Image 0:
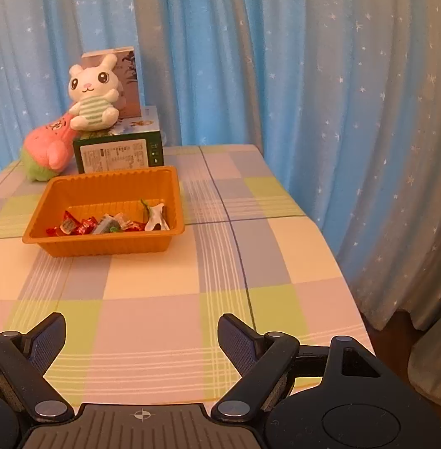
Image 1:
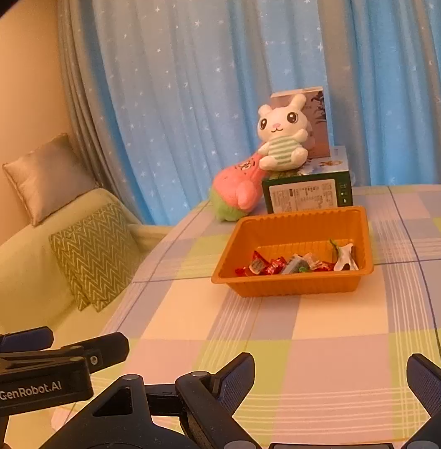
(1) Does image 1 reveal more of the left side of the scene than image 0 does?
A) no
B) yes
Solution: B) yes
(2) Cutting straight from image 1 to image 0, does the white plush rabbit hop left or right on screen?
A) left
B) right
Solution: A) left
